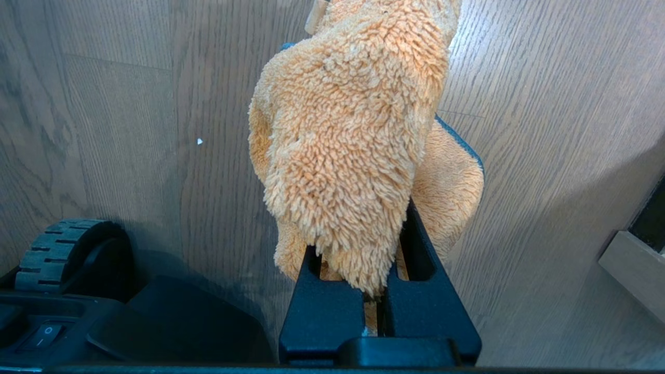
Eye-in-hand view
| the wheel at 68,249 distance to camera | 38.2cm |
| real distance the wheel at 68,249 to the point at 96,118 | 16.4cm |
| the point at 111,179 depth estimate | 45.3cm |
